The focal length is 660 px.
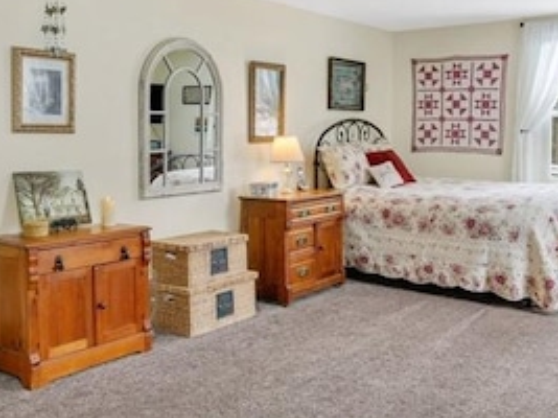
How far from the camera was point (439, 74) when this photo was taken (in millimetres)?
6559

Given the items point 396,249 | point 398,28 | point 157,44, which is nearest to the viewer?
point 157,44

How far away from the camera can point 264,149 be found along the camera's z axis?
526cm

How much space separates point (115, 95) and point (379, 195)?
230cm

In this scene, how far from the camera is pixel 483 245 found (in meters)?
4.68

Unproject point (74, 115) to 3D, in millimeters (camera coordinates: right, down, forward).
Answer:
(-1193, -551, 3825)

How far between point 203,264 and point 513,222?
214 centimetres

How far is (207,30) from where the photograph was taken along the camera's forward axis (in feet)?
15.3

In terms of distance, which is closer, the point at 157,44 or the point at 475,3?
the point at 157,44

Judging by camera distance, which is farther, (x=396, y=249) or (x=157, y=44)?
(x=396, y=249)

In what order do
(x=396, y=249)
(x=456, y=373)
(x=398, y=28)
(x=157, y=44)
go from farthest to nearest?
(x=398, y=28), (x=396, y=249), (x=157, y=44), (x=456, y=373)

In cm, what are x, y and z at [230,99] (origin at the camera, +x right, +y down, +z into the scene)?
(-36, -83, 490)

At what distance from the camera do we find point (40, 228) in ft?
11.2

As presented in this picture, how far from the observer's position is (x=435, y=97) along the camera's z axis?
6629 mm

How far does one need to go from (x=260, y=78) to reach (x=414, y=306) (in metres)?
2.07

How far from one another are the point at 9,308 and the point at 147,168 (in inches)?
49.8

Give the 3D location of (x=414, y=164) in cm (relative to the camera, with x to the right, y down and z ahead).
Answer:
(143, -49, 687)

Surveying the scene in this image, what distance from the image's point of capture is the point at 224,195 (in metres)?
4.92

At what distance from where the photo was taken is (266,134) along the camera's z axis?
17.2ft

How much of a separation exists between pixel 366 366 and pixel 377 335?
1.80 ft

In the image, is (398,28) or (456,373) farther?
(398,28)

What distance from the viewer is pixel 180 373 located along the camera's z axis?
3424 millimetres

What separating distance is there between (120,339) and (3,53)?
1.65 metres
